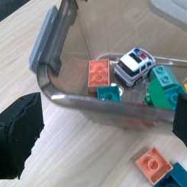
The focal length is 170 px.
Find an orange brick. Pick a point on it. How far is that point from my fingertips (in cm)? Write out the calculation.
Where the fingertips would meet: at (107, 104), depth ≈ 11.4 cm
Orange brick: at (98, 74), depth ≈ 25.9 cm
Ahead = object depth − fingertip depth = 25.9 − 11.4 = 14.5 cm
Right of the fingertips ≈ -0.2 cm
Down from the fingertips ≈ -3.7 cm
Total distance = √(ahead² + right² + down²) = √(14.5² + (-0.2)² + (-3.7)²) = 15.0 cm
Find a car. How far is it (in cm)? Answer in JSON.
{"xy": [135, 65], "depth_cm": 23.6}
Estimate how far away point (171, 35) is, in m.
0.303
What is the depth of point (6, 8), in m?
1.352
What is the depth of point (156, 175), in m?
0.199
